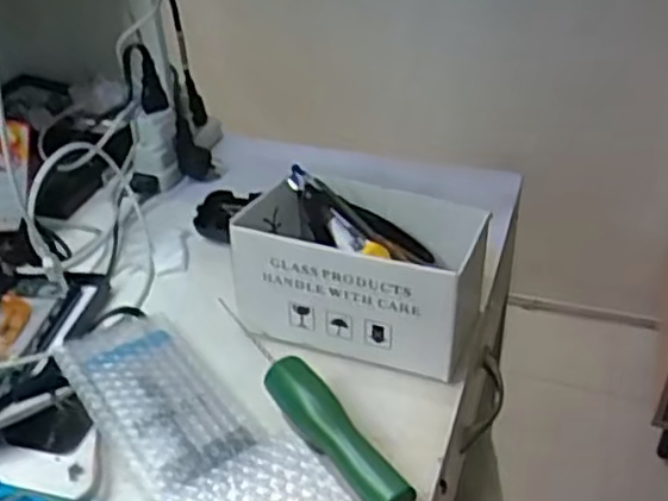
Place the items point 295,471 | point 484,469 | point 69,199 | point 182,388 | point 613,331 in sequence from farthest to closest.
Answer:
point 613,331 → point 484,469 → point 69,199 → point 182,388 → point 295,471

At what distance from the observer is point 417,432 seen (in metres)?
0.54

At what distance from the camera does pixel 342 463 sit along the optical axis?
0.49m

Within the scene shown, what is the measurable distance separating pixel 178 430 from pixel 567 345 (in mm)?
1263

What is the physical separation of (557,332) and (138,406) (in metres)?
1.30

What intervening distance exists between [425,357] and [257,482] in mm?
153

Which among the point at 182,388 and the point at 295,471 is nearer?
the point at 295,471

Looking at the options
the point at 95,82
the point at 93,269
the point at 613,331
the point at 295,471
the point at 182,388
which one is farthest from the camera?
the point at 613,331

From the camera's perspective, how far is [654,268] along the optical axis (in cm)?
171.5

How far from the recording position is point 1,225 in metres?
0.68

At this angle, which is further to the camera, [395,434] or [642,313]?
[642,313]

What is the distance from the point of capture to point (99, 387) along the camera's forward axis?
1.834 feet

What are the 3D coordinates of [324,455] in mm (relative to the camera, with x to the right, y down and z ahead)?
(-6, 133, 502)

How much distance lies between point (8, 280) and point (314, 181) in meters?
0.28

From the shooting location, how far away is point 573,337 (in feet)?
5.44

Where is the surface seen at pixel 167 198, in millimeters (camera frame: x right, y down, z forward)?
(-169, -53, 804)

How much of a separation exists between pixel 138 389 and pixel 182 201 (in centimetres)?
28.2

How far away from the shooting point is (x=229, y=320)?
61.5 cm

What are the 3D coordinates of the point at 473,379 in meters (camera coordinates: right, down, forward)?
(0.126, 0.116, 0.699)

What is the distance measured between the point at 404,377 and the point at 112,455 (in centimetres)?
21.1

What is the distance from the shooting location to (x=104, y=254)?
2.360 feet

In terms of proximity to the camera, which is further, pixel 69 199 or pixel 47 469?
pixel 69 199

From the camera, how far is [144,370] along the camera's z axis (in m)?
0.58
